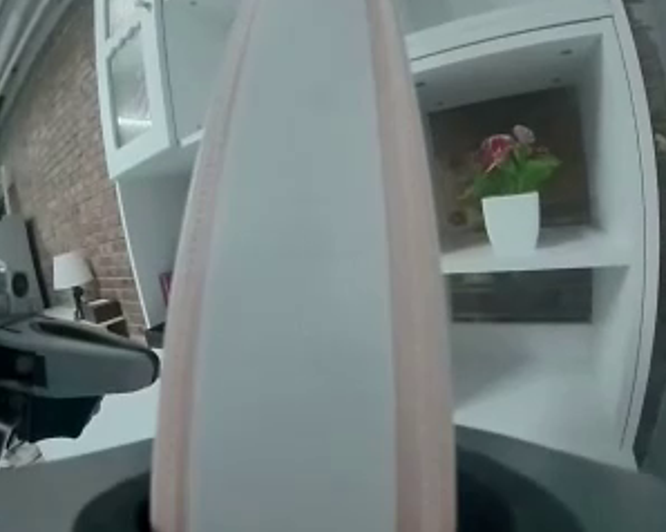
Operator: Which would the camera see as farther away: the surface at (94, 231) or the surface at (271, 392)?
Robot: surface at (94, 231)
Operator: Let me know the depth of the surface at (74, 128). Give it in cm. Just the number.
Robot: 142.4
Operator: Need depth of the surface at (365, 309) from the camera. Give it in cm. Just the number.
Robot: 7.4
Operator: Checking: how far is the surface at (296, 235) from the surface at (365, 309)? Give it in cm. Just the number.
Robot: 2.3
